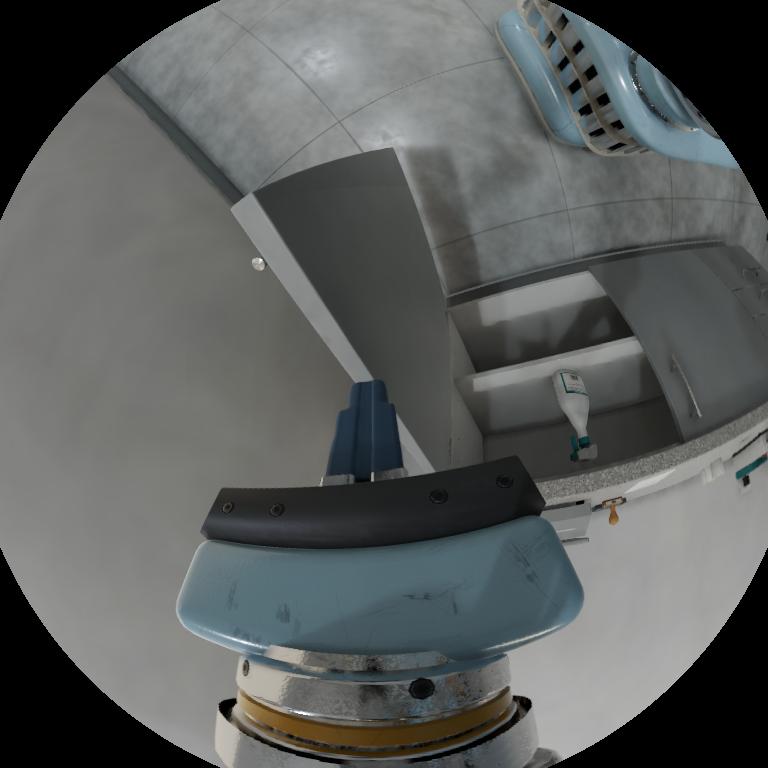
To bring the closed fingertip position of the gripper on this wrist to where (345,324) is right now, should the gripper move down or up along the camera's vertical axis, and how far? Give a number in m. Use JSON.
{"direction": "up", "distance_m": 0.050}

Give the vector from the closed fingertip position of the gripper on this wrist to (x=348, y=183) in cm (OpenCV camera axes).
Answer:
(-2.6, -20.3, 3.3)

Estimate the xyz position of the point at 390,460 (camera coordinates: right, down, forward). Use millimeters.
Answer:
(2, 27, 85)

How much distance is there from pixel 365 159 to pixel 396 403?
0.321m

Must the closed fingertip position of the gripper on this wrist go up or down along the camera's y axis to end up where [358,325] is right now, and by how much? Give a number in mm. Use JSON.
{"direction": "up", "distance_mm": 54}

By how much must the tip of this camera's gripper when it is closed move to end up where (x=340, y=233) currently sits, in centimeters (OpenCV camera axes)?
(-2.5, -12.5, 1.3)

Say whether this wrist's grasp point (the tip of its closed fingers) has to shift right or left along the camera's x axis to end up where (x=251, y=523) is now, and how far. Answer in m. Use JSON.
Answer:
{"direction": "left", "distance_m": 0.028}

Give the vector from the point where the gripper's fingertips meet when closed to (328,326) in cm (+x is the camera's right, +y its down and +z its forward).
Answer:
(-2.8, -4.7, 0.3)

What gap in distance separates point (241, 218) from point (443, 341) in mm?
602

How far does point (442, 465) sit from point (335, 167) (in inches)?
18.86

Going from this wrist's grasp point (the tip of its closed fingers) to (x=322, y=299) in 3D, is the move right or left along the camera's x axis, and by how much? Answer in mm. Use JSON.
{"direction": "left", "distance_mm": 29}

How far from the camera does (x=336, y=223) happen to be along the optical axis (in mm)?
161

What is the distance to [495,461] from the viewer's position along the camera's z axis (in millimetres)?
63

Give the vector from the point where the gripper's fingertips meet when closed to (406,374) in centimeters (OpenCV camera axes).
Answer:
(3.3, -2.1, 13.1)

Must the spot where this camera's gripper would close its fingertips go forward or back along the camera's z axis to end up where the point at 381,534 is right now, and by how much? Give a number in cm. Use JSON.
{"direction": "back", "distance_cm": 10.3}

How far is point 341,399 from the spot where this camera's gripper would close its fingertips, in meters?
0.907

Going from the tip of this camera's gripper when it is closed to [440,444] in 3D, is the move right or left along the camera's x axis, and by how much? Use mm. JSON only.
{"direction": "right", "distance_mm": 112}

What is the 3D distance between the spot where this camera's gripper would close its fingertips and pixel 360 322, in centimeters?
6.6

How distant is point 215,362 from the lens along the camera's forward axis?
1.935ft

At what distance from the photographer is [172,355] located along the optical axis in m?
0.477
